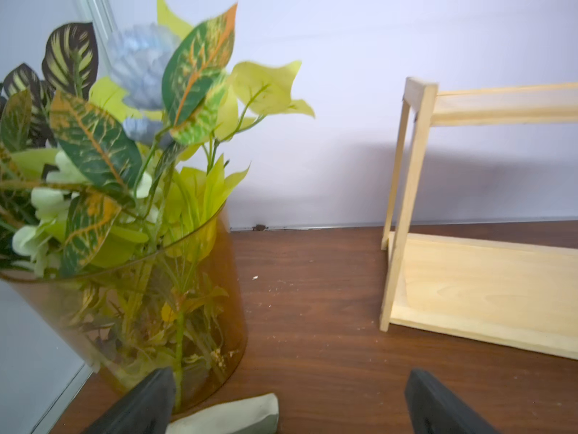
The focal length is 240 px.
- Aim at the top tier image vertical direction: up
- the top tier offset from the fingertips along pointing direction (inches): 5
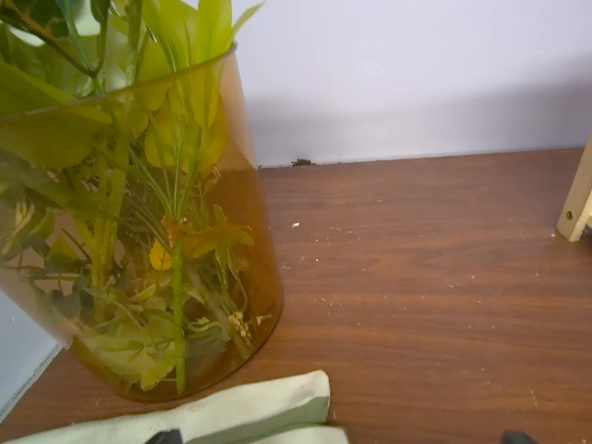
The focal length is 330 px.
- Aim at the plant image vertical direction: up
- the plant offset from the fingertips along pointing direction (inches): 3
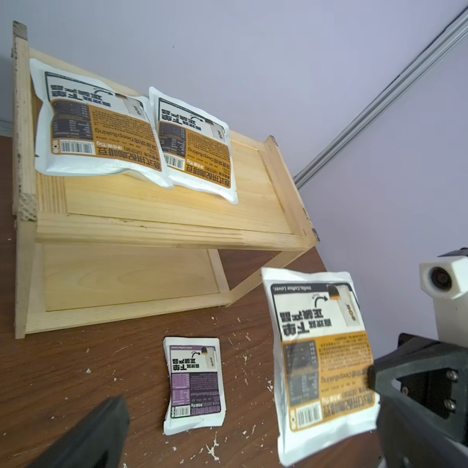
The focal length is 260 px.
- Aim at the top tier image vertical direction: up
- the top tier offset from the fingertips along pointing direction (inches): 6
